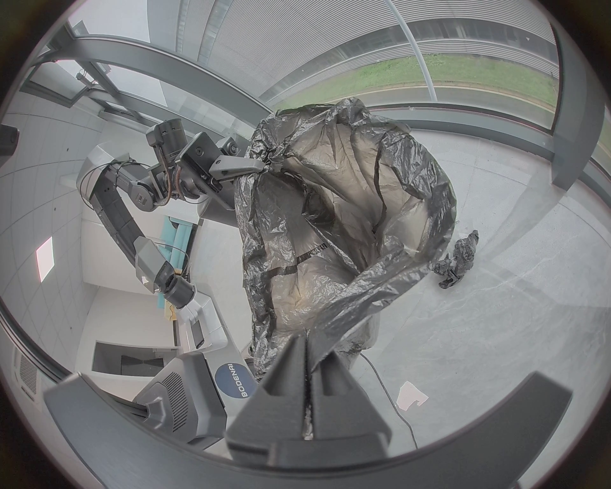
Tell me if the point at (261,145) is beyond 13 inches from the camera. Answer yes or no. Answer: No.
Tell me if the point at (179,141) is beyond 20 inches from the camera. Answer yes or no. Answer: No.
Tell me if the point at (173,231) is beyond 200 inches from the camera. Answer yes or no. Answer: No.
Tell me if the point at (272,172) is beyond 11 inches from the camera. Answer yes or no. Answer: No.
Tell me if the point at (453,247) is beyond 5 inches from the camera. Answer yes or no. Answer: Yes.
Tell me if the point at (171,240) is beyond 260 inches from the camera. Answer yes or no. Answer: No.
